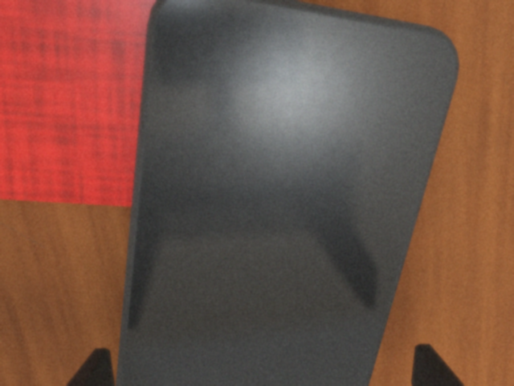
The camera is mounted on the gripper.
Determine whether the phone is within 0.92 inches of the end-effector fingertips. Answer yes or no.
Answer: no
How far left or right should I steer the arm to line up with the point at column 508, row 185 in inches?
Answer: right 2.6 inches
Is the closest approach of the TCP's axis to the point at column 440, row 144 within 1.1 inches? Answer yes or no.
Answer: no
